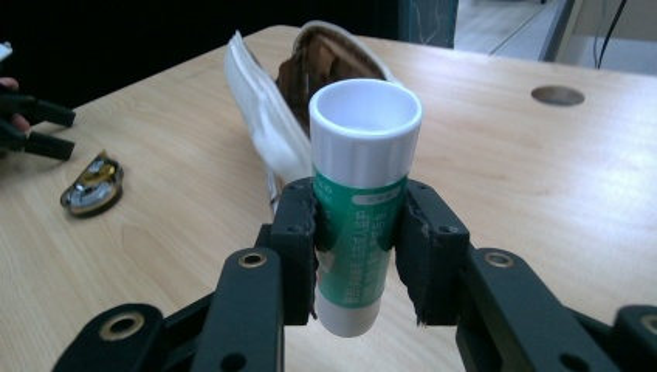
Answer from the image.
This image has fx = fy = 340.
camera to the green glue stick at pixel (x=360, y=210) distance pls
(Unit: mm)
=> 82 mm
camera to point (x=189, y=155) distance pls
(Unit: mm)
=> 359 mm
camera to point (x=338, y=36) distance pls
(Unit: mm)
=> 273 mm
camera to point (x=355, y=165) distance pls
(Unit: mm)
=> 74 mm
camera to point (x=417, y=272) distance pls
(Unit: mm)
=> 81 mm
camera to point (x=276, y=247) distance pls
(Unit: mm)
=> 75 mm
